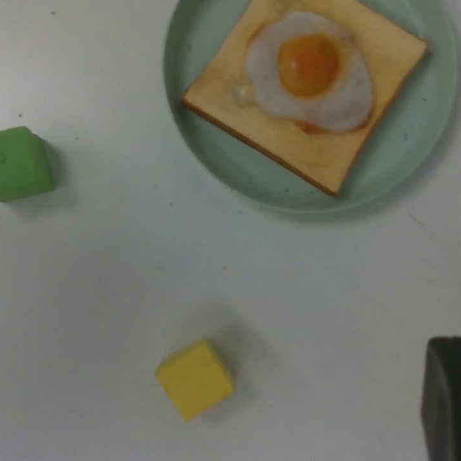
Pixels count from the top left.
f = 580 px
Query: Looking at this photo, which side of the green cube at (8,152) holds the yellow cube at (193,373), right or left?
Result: Right.
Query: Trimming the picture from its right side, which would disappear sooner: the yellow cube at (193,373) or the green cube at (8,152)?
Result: The yellow cube.
